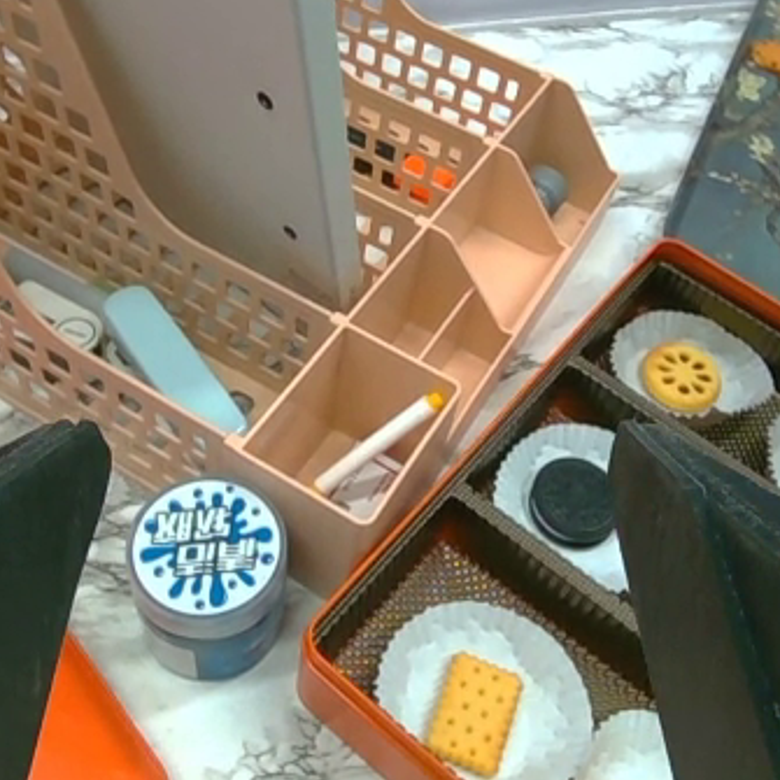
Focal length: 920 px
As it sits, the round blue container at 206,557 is 6.7cm tall.
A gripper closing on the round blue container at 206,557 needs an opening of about 6.0cm.
